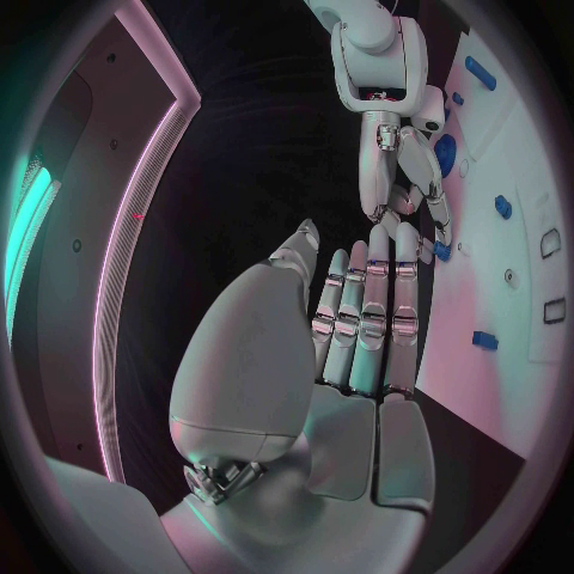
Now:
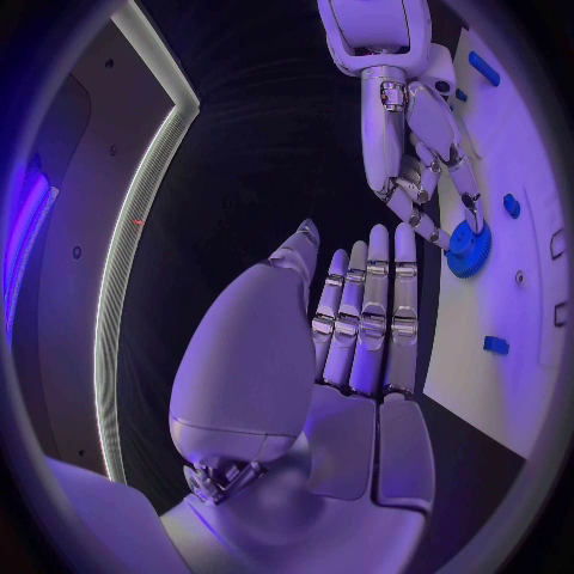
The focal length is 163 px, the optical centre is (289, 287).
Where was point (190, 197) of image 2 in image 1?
[190, 193]
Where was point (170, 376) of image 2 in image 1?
[168, 370]
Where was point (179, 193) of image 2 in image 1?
[180, 188]
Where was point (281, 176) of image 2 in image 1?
[281, 174]
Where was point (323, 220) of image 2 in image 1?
[322, 218]
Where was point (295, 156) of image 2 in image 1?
[296, 154]
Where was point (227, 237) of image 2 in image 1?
[227, 233]
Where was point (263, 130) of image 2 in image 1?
[264, 128]
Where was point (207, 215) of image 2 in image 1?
[207, 211]
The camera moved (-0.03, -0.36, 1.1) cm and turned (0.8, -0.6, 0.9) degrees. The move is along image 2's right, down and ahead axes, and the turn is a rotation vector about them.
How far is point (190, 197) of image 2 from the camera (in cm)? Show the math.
Match in image 1: (190, 193)
Lens distortion: too large to triangulate
Depth by eye ≈ 80.2 cm
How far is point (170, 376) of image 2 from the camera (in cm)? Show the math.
Match in image 1: (168, 370)
Lens distortion: too large to triangulate
Depth by eye ≈ 68.6 cm
